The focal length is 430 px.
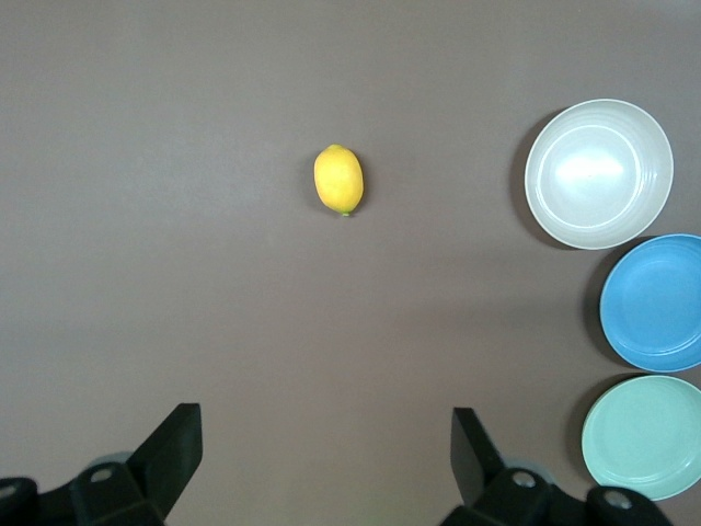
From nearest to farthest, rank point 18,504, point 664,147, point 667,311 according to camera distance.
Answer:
point 18,504
point 664,147
point 667,311

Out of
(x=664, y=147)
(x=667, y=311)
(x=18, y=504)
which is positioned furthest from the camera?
(x=667, y=311)

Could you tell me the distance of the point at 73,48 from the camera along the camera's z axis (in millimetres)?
571

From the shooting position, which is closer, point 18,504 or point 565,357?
point 18,504

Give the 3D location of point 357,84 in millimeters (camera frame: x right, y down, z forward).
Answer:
(5, -248, 574)

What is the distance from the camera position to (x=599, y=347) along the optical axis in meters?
0.62

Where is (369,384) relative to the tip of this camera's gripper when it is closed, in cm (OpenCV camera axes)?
(3.4, 11.1, 46.7)

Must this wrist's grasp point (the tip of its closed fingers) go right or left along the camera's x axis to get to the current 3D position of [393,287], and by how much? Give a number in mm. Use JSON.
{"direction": "right", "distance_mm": 67}

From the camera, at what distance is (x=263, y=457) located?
649 mm

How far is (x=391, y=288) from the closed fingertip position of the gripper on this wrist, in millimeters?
453

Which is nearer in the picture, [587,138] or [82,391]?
[587,138]

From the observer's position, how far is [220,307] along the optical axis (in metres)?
0.62

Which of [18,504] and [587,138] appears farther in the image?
[587,138]

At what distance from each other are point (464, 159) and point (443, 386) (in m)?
0.33

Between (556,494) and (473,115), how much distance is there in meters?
0.56

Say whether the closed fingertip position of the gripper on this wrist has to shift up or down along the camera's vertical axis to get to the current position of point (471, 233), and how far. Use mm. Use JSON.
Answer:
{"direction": "up", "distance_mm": 110}

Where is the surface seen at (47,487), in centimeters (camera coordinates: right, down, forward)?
(-48.0, 34.3, 66.0)

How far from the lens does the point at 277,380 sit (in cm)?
63.2

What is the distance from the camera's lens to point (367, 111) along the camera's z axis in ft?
1.90

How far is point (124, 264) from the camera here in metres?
0.61

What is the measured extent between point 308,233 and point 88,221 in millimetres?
316

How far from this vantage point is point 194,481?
0.66 metres

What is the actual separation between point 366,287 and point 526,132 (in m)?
0.31

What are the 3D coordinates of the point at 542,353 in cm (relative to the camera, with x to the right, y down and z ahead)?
(27.8, 12.6, 62.2)

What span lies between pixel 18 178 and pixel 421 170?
1.864ft

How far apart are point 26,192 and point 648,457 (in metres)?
0.99

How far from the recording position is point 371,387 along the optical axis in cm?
63.2
